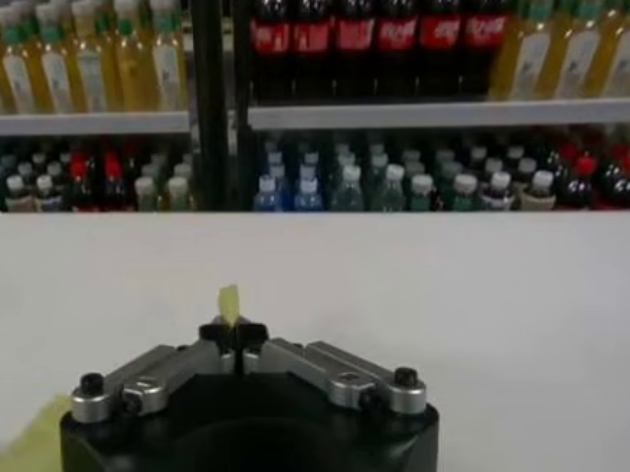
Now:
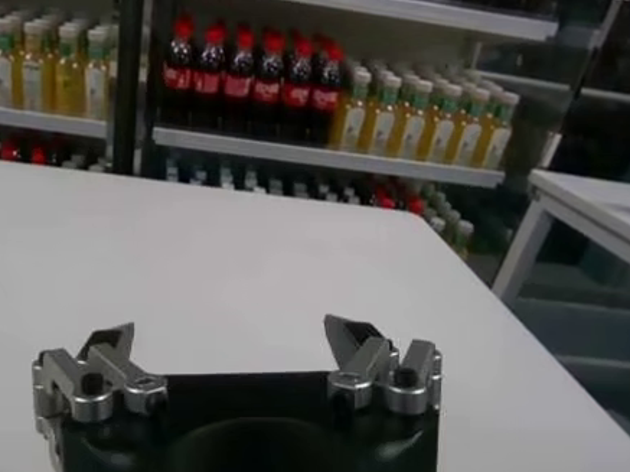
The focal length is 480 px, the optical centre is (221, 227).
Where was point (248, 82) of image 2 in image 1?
[371, 27]
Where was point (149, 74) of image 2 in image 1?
[235, 40]
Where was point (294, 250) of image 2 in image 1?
[596, 346]
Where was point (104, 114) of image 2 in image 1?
[184, 101]
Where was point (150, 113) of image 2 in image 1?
[242, 90]
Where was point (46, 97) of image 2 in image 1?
[112, 92]
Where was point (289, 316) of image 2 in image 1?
out of view
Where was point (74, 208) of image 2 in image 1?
[159, 296]
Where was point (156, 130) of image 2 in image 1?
[251, 112]
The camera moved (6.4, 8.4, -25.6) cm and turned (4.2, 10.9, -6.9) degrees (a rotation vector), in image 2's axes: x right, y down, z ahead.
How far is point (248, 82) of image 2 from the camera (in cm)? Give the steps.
Match in image 1: (371, 27)
Lens distortion: small
Corrected for the turn = (371, 27) rotated by (-4.2, -10.9, 6.9) degrees = (292, 87)
Shift in x = 292 - 248 = 44 px
Pixels from centre = 292 - 221 = 71 px
Depth = (focal length * move right - pixels from centre * move ahead) / shift = (480 * 6.4 - 71 * (-25.6)) / 44 = (3072 - (-1817.6)) / 44 = 4889.6 / 44 = 111.1 cm
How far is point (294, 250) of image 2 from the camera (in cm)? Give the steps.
Match in image 1: (596, 346)
Lens distortion: small
Corrected for the turn = (596, 346) rotated by (-4.2, -10.9, 6.9) degrees = (457, 403)
Shift in x = 457 - 294 = 163 px
Pixels from centre = 457 - 221 = 236 px
Depth = (focal length * move right - pixels from centre * move ahead) / shift = (480 * 6.4 - 236 * (-25.6)) / 163 = (3072 - (-6041.6)) / 163 = 9113.6 / 163 = 55.9 cm
